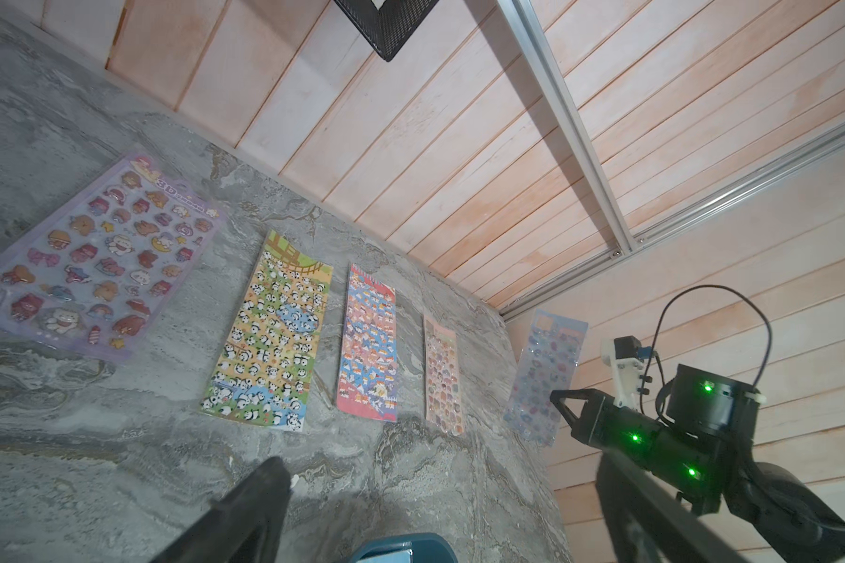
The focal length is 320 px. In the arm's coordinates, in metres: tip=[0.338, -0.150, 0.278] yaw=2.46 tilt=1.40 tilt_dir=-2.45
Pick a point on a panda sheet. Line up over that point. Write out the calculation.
Panda sheet: at (259, 389)
Spot straight below the gripper: below the image
Error right in the image ≈ 0.014 m
Error up in the image ≈ 0.135 m
Image right, in the arm's axes = (cos(yaw), sin(yaw)) = (cos(2.46), sin(2.46)) = (-0.777, 0.630)
Image up, in the arm's axes = (-sin(yaw), cos(yaw)) = (-0.630, -0.777)
Move = error right × image right + error up × image up = 0.014 × (-0.777, 0.630) + 0.135 × (-0.630, -0.777) = (-0.096, -0.096) m
New position = tip + move = (0.338, -0.150) + (-0.096, -0.096) = (0.242, -0.246) m
Length of the move = √((-0.096)² + (-0.096)²) = 0.136 m
Lined up already (within 0.02 m)? 0.136 ≥ 0.02, so no
